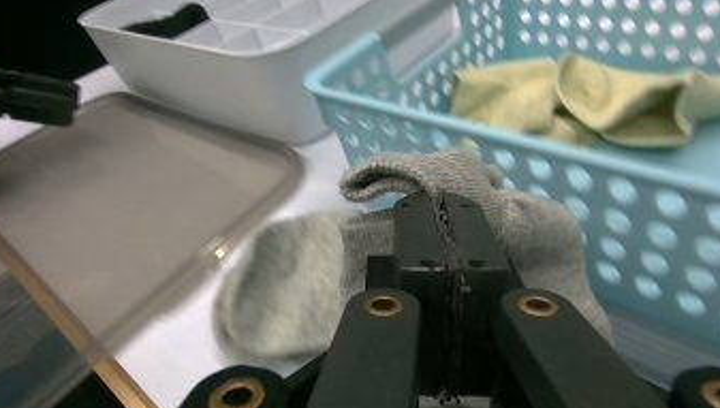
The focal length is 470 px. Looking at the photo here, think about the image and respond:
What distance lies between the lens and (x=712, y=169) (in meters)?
0.24

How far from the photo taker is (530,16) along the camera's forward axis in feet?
1.11

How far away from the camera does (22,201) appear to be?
38.4 cm

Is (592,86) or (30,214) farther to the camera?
(30,214)

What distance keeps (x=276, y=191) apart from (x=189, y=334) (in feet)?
0.35

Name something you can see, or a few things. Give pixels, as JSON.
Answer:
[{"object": "sock", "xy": [368, 238]}]

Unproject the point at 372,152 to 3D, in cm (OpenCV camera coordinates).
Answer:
(0.7, -2.7, 24.1)

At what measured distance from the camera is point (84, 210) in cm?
35.4

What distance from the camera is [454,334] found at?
7.9 cm

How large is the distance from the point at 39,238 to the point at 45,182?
8.1 centimetres

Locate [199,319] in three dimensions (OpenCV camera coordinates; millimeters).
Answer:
(-83, 60, 249)

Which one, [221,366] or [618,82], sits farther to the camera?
[618,82]

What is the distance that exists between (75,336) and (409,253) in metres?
0.25

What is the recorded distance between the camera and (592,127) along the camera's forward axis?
261 millimetres

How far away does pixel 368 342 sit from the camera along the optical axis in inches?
2.46

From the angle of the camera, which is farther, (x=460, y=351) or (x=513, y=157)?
(x=513, y=157)

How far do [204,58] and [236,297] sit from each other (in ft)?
0.64

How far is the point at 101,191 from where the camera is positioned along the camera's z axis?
36.7cm
